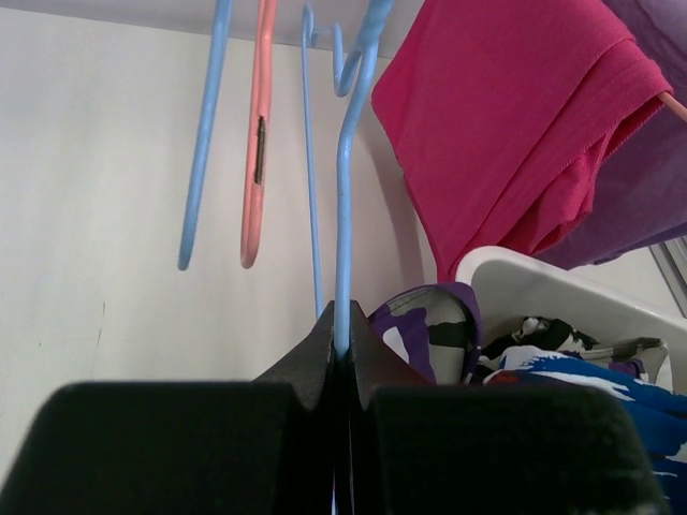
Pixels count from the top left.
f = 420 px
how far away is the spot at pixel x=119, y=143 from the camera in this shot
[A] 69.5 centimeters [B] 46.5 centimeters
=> B
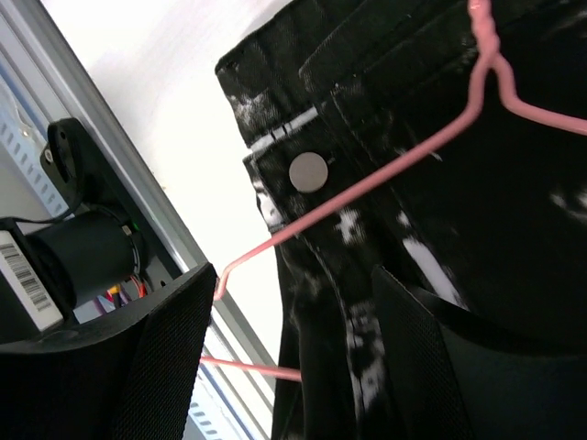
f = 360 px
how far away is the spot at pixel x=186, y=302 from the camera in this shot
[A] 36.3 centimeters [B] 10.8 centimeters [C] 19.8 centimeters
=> B
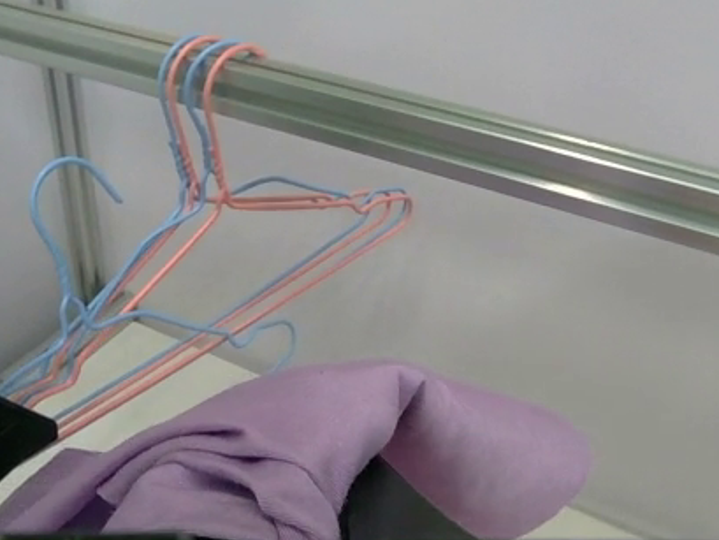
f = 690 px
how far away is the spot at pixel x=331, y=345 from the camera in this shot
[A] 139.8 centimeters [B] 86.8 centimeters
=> B
